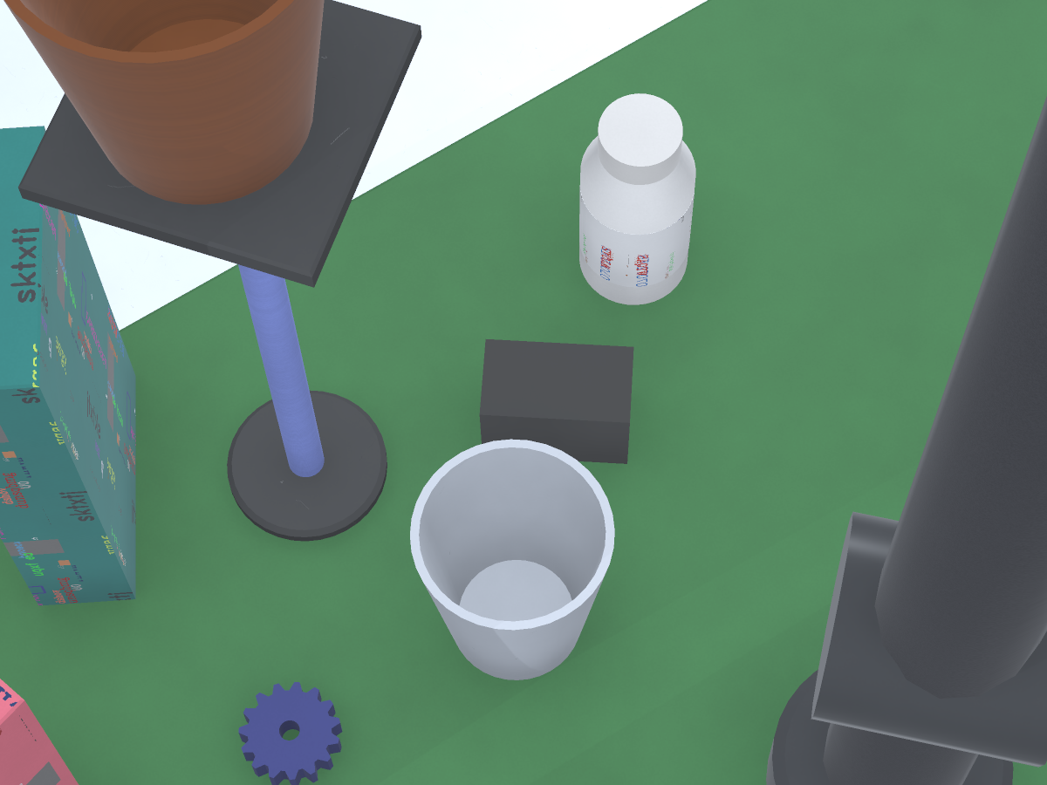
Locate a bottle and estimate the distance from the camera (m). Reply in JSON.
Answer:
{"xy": [636, 201], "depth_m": 0.883}

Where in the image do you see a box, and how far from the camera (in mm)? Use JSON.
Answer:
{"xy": [61, 403], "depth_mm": 770}

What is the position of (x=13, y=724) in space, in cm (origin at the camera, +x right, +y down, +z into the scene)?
(-14.0, 9.1, 67.9)

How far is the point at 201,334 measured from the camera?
946mm

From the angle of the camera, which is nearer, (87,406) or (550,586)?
(87,406)

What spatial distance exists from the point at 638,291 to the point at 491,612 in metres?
0.14

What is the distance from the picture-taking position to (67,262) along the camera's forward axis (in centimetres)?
79.9

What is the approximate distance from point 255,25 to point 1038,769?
1.422ft

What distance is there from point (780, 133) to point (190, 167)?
385mm

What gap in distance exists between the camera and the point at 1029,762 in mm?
714

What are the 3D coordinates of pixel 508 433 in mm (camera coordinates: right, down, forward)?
(-6, 15, 902)

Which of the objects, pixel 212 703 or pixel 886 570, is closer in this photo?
pixel 886 570

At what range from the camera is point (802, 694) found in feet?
2.78

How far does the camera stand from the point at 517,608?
89.3cm

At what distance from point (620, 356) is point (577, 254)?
0.07 meters

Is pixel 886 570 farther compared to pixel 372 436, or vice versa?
pixel 372 436

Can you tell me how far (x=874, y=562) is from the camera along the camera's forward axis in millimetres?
702

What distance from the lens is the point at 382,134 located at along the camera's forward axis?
1.79 meters

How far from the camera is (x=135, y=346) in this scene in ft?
3.10
